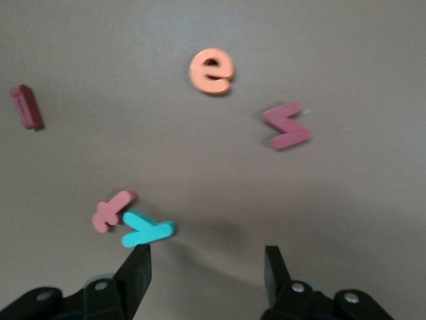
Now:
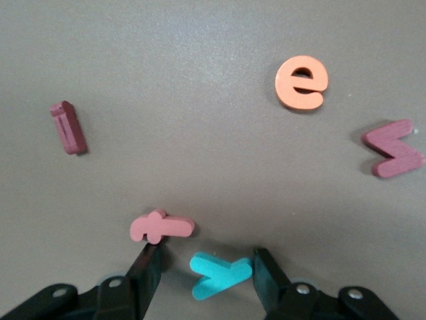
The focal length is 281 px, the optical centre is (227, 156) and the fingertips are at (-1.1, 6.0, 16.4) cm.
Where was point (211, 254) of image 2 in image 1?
[141, 212]
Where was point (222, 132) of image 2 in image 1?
[152, 112]
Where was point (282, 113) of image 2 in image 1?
[198, 96]
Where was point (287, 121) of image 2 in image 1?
[202, 103]
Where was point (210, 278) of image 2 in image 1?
[138, 231]
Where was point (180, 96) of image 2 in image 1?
[119, 81]
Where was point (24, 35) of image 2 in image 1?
out of view
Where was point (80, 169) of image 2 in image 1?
[38, 142]
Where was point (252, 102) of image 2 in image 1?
[175, 87]
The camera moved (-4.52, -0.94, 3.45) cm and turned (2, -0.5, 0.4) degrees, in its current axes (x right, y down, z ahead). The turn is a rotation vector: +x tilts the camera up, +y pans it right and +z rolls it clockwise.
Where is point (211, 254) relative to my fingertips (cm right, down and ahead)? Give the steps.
In image 1: (141, 212)
Lens distortion: small
Corrected for the turn = (141, 212) rotated by (-2, 0.5, -0.4) degrees = (143, 223)
Parallax in x = 143 - 211 = -68 px
Pixels from centre = 143 - 227 = -84 px
Depth = (focal length · move right - pixels from centre · move ahead) / parallax = (281 · (-4.52) - (-84) · 3.45) / (-68) = (-1270.12 - (-289.8)) / (-68) = -980.32 / (-68) = 14.4 cm
Right of the camera = (x - centre x) · depth / focal length = (211 - 227) · 14.4 / 281 = -0.8 cm
Down from the camera = (y - centre y) · depth / focal length = (254 - 156) · 14.4 / 281 = 5.0 cm
Offset = (right, down, depth) - fingertips = (-0.8, 5.0, 14.4) - (-1.1, 6.0, 16.4) = (0.3, -1.0, -2.0) cm
Between the fingers? maybe
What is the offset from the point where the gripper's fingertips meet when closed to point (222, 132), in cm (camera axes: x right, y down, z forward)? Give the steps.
In image 1: (152, 112)
Lens distortion: small
Corrected for the turn = (152, 112) rotated by (-2, 0.5, -0.4) degrees = (155, 123)
Parallax in x = 155 - 222 = -67 px
Pixels from centre = 155 - 227 = -72 px
Depth = (focal length · move right - pixels from centre · move ahead) / parallax = (281 · (-4.52) - (-72) · 3.45) / (-67) = (-1270.12 - (-248.4)) / (-67) = -1021.72 / (-67) = 15.2 cm
Right of the camera = (x - centre x) · depth / focal length = (222 - 227) · 15.2 / 281 = -0.3 cm
Down from the camera = (y - centre y) · depth / focal length = (132 - 156) · 15.2 / 281 = -1.3 cm
Offset = (right, down, depth) - fingertips = (-0.3, -1.3, 15.2) - (-1.1, 6.0, 16.4) = (0.8, -7.3, -1.2) cm
Between the fingers? no
